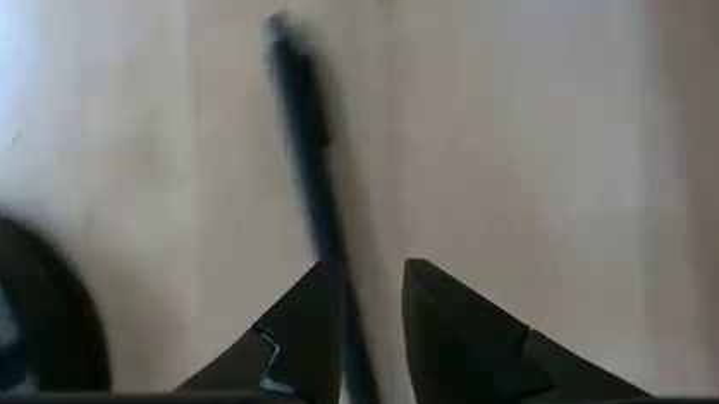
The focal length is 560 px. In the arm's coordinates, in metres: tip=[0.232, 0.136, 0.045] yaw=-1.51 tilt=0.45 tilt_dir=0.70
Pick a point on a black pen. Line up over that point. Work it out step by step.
Black pen: pixel (291, 62)
Where the gripper would land: (423, 254)
Gap right in the image ≈ -0.040 m
Gap up in the image ≈ 0.059 m
Image right, in the arm's axes = (cos(yaw), sin(yaw)) = (cos(-1.51), sin(-1.51)) = (0.061, -0.998)
Image up, in the arm's axes = (-sin(yaw), cos(yaw)) = (0.998, 0.061)
Move = gap right * image right + gap up * image up = -0.040 * (0.061, -0.998) + 0.059 * (0.998, 0.061) = (0.056, 0.044) m
Goal = tip + move = (0.232, 0.136) + (0.056, 0.044) = (0.288, 0.180) m
Length of the move = sqrt(0.056^2 + 0.044^2) = 0.071 m
Lined up before the move (within 0.02 m)? 0.071 >= 0.02, so no
